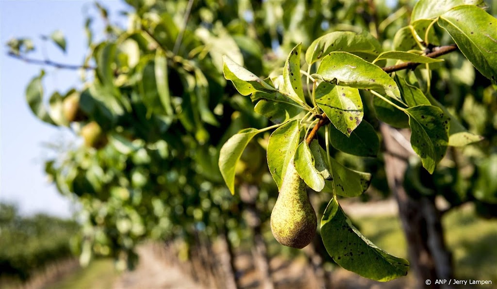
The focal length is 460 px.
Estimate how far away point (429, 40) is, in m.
0.66
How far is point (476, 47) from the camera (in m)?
0.55
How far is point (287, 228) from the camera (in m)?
0.51
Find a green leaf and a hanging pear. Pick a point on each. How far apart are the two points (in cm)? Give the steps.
Green leaf: pixel (356, 248), depth ≈ 51.1 cm
Hanging pear: pixel (292, 212), depth ≈ 51.6 cm
Difference in the image plane ≈ 8.2 cm
Depth difference = 51.6 − 51.1 = 0.5 cm
Total distance = √(difference in the image plane² + depth difference²) = √(8.2² + 0.5²) = 8.2 cm
